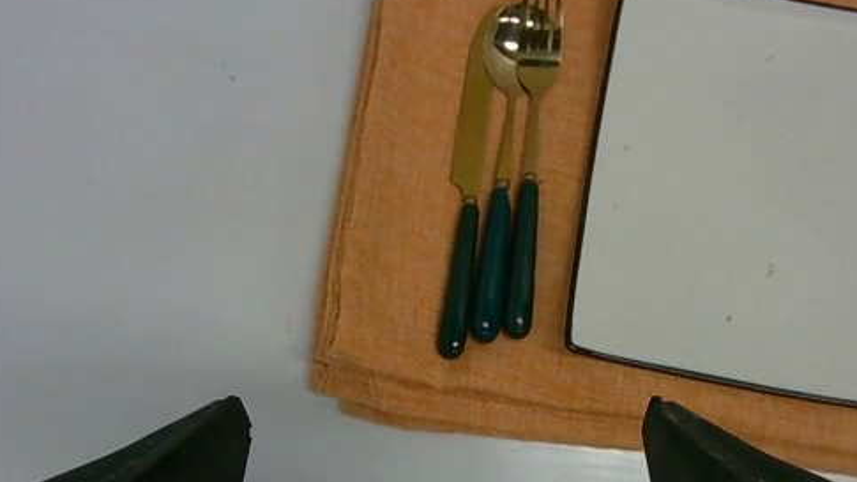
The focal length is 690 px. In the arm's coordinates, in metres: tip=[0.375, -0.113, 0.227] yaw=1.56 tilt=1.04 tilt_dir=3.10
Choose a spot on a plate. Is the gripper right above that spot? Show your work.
Plate: at (788, 203)
Where the gripper would land: (440, 431)
Error right in the picture: about 0.187 m
Error up in the picture: about 0.119 m
Picture right, in the arm's axes = (cos(yaw), sin(yaw)) = (cos(1.56), sin(1.56)) = (0.011, 1.000)
Picture up, in the arm's axes = (-sin(yaw), cos(yaw)) = (-1.000, 0.011)
Move = error right * picture right + error up * picture up = 0.187 * (0.011, 1.000) + 0.119 * (-1.000, 0.011) = (-0.117, 0.188) m
Goal = tip + move = (0.375, -0.113) + (-0.117, 0.188) = (0.258, 0.075) m
Distance to move = sqrt((-0.117)^2 + 0.188^2) = 0.221 m
Lined up (within 0.02 m)? 0.221 >= 0.02, so no
